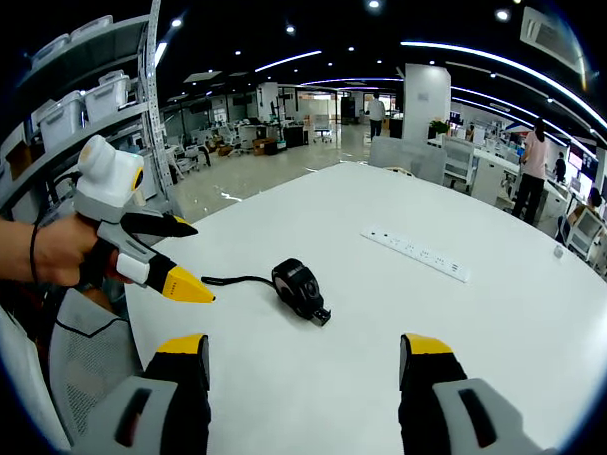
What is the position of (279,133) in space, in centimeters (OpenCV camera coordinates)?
(-56.7, -221.5, 462.1)

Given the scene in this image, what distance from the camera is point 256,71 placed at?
4722 mm

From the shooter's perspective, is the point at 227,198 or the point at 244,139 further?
the point at 244,139

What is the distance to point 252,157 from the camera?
14.752ft

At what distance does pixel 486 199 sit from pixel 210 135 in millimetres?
5989

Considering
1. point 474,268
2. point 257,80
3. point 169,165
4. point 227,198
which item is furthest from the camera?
point 257,80

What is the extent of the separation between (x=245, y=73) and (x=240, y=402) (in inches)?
259.73

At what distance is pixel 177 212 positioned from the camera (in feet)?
3.24

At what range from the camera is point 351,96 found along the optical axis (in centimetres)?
514.1

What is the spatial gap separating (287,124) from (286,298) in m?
5.22

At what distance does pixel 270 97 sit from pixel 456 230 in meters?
5.98

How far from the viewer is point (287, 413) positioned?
197 mm

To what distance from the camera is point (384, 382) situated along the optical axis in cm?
22.3

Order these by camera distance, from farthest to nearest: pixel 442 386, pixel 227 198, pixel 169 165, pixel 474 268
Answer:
pixel 169 165 > pixel 227 198 > pixel 474 268 > pixel 442 386

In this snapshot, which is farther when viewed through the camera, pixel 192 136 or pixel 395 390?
pixel 192 136

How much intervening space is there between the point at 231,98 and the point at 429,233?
6463 mm

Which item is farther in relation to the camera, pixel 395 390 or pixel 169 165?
pixel 169 165

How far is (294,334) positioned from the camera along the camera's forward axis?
0.31 m

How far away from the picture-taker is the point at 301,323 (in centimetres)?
32.6

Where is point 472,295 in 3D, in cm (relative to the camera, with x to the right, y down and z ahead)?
(35.7, 13.8, 32.4)

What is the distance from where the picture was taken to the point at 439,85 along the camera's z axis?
11.943 ft

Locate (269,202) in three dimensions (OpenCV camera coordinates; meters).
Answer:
(-0.118, -0.087, 0.728)

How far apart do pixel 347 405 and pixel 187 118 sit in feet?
21.55
